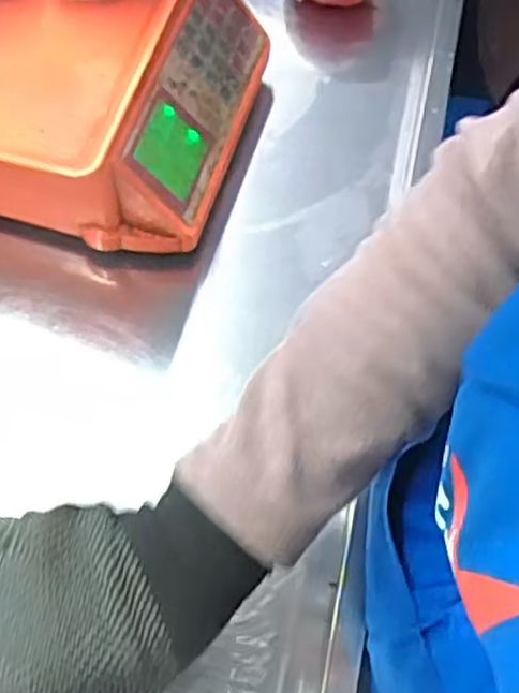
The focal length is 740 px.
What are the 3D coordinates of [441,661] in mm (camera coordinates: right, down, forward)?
(78, 137, 332)

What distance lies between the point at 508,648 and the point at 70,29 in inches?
16.76

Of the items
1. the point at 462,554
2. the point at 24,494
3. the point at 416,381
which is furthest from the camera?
the point at 24,494

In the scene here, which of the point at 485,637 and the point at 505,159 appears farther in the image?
the point at 505,159

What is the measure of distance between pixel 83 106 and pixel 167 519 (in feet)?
0.847

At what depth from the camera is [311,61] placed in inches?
27.79

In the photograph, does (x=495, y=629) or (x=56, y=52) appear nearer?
(x=495, y=629)

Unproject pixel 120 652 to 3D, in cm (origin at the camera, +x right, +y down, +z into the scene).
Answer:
(-5.6, 12.2, 29.5)

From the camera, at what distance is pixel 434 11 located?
2.277 feet

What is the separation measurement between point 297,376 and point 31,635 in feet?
0.497

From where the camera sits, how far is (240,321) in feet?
1.692

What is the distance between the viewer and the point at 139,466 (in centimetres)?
52.6

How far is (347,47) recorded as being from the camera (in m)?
0.702

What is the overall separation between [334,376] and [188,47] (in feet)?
1.031

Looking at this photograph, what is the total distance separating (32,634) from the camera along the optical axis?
290mm

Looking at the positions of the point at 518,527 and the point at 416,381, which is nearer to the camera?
the point at 518,527

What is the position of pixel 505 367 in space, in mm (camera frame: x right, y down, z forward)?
(82, 7, 257)

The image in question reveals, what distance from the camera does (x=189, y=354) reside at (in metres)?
0.537

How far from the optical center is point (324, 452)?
0.314m

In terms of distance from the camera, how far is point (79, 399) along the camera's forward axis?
529 mm

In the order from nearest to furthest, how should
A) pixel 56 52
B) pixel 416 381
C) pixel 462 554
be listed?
pixel 462 554
pixel 416 381
pixel 56 52

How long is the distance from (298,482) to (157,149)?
277 millimetres

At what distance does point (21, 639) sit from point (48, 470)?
9.09 inches
